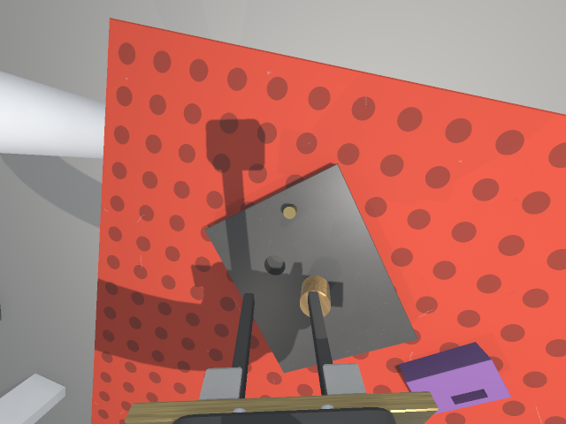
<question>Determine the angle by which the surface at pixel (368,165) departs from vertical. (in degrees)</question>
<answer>90°</answer>
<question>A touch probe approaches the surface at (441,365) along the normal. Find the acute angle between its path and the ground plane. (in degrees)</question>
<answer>0°</answer>
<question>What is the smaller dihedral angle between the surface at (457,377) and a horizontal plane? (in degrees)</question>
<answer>0°</answer>
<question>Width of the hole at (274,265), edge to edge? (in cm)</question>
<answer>2.0 cm</answer>
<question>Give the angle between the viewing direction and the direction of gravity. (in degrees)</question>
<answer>15°</answer>
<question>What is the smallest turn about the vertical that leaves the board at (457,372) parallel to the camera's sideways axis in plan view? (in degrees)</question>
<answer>31°</answer>
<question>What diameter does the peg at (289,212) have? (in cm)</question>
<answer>1.0 cm</answer>
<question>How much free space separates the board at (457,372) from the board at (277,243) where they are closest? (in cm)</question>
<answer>3.7 cm</answer>
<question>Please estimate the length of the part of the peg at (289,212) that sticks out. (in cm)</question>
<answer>1.3 cm</answer>
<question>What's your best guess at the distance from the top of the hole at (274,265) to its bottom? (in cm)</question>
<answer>1.1 cm</answer>
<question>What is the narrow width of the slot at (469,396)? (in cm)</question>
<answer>0.9 cm</answer>
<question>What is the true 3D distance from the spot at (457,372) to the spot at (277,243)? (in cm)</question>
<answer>19.0 cm</answer>
